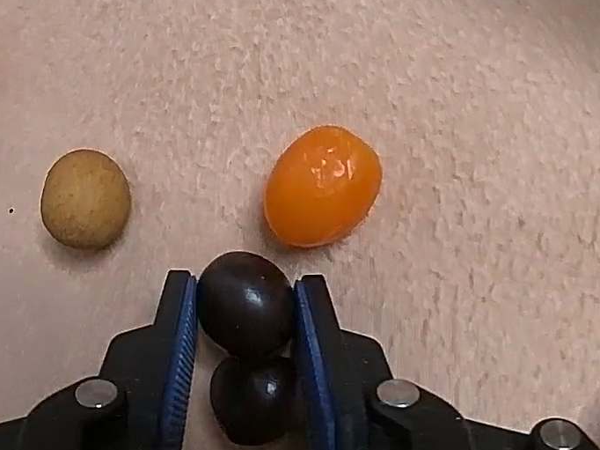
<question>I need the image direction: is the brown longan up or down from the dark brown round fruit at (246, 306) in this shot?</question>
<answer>up</answer>
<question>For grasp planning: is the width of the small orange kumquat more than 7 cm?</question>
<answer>nope</answer>
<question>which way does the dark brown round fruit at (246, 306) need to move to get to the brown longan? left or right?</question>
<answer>left</answer>
